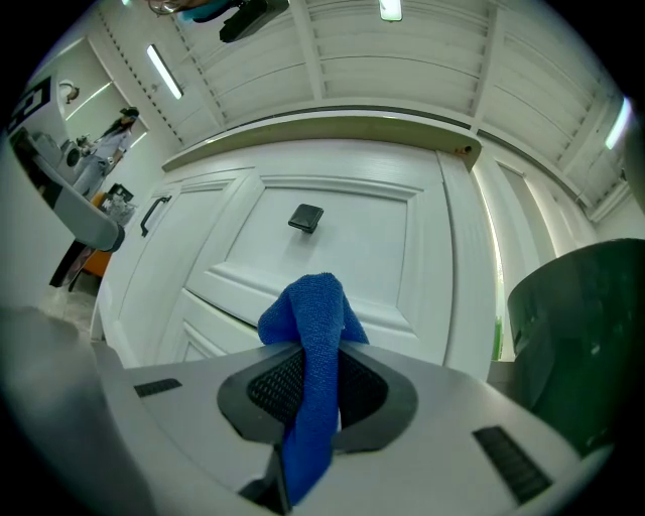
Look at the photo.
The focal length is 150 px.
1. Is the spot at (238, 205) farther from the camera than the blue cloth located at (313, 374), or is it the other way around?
the spot at (238, 205)
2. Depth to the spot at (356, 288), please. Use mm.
approx. 132 millimetres
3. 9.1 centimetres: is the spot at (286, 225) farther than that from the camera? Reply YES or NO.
YES
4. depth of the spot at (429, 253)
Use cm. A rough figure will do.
approx. 13 centimetres
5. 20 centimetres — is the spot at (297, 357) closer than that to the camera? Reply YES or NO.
YES
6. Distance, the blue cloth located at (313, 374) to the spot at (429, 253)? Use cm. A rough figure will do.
approx. 14 centimetres
